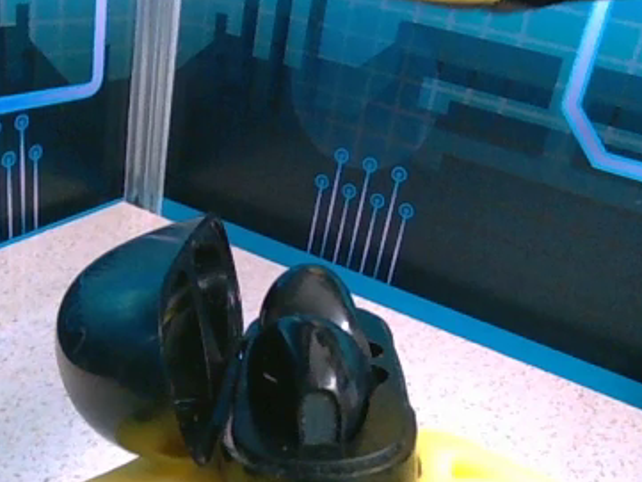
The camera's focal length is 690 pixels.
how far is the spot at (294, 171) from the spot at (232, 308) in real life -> About 761 mm
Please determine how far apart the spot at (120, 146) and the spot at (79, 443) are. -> About 481 mm
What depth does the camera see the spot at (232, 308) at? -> About 90 mm
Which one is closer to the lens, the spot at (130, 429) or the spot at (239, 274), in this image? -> The spot at (130, 429)
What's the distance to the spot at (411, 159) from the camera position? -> About 771 mm
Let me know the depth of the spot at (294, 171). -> About 845 mm
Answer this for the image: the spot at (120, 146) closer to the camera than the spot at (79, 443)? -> No
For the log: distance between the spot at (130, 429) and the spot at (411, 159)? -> About 722 mm
